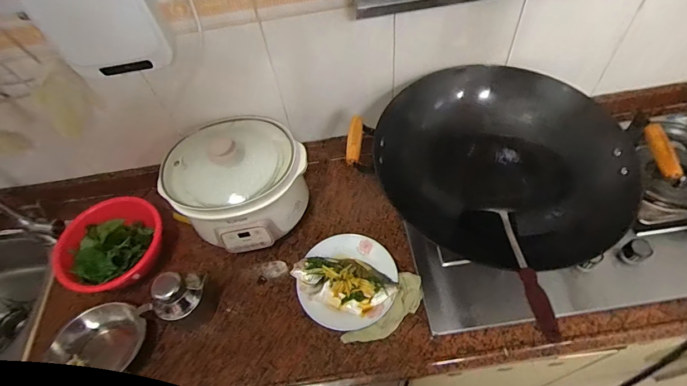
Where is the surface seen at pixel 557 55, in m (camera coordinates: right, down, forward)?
(0.470, -0.301, 0.834)

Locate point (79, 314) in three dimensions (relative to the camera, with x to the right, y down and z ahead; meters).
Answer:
(-0.549, 0.252, 0.792)

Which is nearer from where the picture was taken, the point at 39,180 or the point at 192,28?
the point at 192,28

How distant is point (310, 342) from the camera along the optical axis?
0.740 metres

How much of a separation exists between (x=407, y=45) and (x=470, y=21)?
127mm

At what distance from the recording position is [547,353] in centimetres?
68.4

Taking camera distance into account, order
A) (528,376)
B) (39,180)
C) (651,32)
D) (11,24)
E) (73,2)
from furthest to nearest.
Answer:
(528,376) > (39,180) > (651,32) > (11,24) > (73,2)

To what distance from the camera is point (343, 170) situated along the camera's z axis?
3.183ft

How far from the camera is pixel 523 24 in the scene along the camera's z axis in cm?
76.2

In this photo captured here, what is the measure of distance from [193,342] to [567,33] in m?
0.992

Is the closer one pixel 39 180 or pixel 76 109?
pixel 76 109

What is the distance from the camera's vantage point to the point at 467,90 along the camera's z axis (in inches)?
28.51

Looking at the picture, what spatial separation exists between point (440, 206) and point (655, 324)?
43.1 centimetres

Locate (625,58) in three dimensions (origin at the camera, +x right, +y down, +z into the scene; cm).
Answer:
(64.2, -30.5, 86.6)

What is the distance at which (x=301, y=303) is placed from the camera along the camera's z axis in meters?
0.762

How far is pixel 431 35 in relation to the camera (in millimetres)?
768

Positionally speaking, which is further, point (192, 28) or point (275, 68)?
point (275, 68)

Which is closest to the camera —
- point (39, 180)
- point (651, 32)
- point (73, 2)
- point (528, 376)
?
point (73, 2)

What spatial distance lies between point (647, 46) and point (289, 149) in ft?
2.701

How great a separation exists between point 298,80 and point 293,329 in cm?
51.7

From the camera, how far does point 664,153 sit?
0.640m

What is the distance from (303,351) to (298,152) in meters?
0.390

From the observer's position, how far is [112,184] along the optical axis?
3.242 feet
